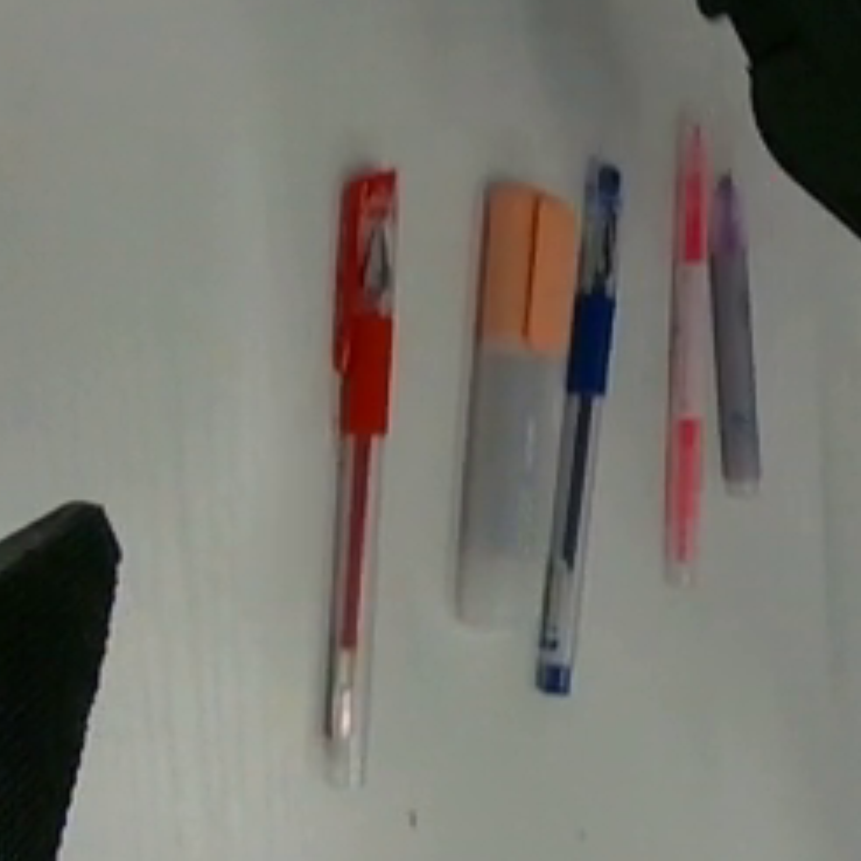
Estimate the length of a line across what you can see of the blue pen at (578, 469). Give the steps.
Real size: about 15.2 cm
Opposite edges: (555, 695), (609, 166)
Size in the image = sqrt((609 - 555)^2 + (695 - 166)^2) = 532 px
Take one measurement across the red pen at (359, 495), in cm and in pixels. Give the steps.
Real size: about 14.6 cm
Opposite edges: (351, 786), (368, 173)
Size in the image = sqrt((368 - 351)^2 + (786 - 173)^2) = 613 px
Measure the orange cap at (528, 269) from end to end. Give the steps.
Real size: about 4.2 cm
Opposite edges: (524, 347), (534, 190)
Size in the image = sqrt((534 - 524)^2 + (347 - 190)^2) = 157 px
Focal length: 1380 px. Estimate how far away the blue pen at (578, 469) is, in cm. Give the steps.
Distance = focal length * real size / size in the image = 1380 * 15.2 / 532 = 39.4 cm
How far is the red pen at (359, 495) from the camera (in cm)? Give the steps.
Distance = focal length * real size / size in the image = 1380 * 14.6 / 613 = 32.9 cm
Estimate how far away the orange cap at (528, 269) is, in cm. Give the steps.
Distance = focal length * real size / size in the image = 1380 * 4.2 / 157 = 36.9 cm
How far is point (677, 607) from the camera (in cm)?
43.3
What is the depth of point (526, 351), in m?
0.362
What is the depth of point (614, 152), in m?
0.415
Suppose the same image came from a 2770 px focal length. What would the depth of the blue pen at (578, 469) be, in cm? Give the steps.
Distance = focal length * real size / size in the image = 2770 * 15.2 / 532 = 79.1 cm
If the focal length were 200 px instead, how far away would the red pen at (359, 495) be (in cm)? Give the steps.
Distance = focal length * real size / size in the image = 200 * 14.6 / 613 = 4.8 cm
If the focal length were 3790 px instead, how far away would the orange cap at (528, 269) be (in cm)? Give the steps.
Distance = focal length * real size / size in the image = 3790 * 4.2 / 157 = 101.4 cm
